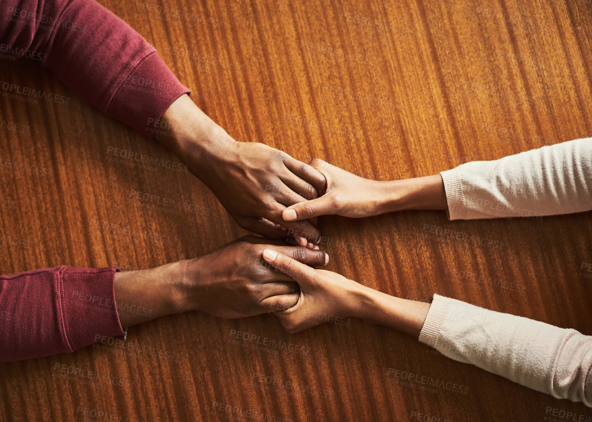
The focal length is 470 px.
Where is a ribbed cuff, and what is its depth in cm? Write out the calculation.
Location: (146, 96)
Endpoints: (128, 125), (165, 64)
Apparent span = sqrt((165 - 128)**2 + (125 - 64)**2) = 71 px
Actual span ~ 8.5 cm
Depth = focal length * actual span / apparent span = 470 * 8.5 / 71 = 56.3 cm
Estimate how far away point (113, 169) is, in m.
0.604
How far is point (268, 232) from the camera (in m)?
0.567
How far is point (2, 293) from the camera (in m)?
0.544
